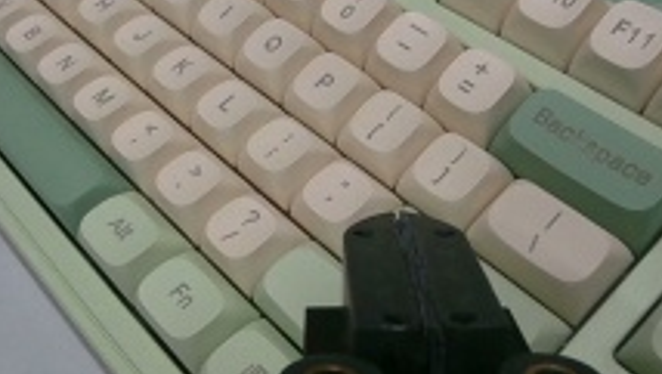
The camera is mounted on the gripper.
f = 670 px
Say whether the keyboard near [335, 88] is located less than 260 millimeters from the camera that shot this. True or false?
true
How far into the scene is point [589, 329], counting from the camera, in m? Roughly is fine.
~0.12 meters
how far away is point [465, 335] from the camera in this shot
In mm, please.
~74 millimeters
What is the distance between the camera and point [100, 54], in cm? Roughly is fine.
~19 centimeters
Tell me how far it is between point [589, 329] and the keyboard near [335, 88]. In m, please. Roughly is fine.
~0.07 meters
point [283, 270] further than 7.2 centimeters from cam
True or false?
true
